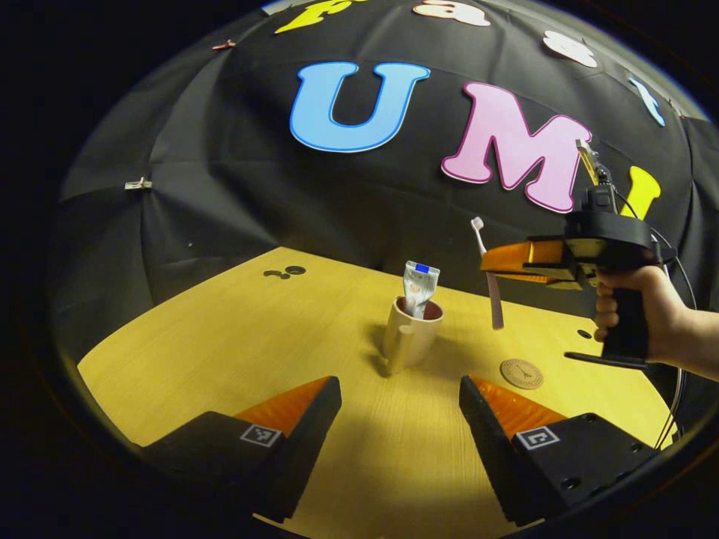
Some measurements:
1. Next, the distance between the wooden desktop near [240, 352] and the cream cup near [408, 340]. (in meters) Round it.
0.25 m.
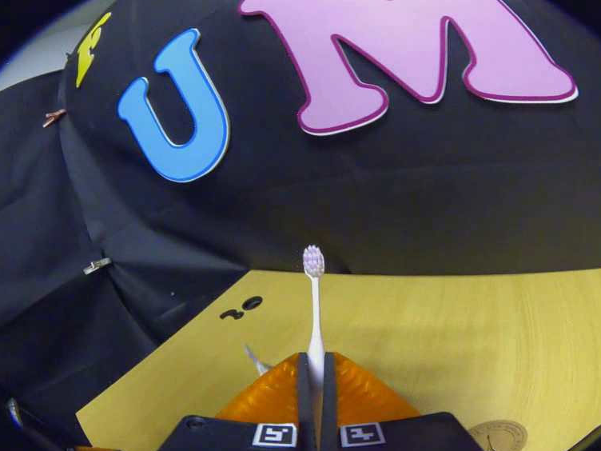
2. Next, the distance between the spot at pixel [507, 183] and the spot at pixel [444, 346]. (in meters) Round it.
0.26 m.
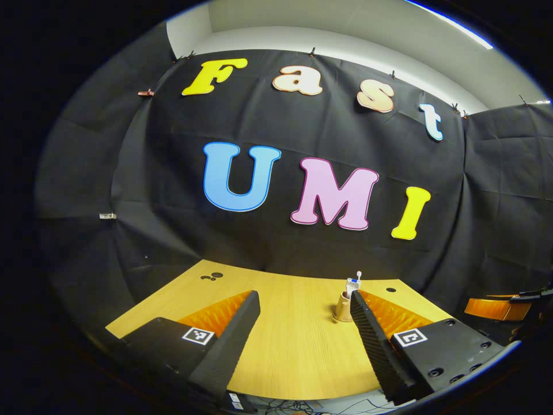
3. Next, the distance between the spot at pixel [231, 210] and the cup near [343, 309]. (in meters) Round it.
0.60 m.
